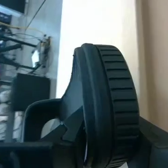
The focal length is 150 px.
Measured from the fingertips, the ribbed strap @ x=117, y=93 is 4.0 cm away.
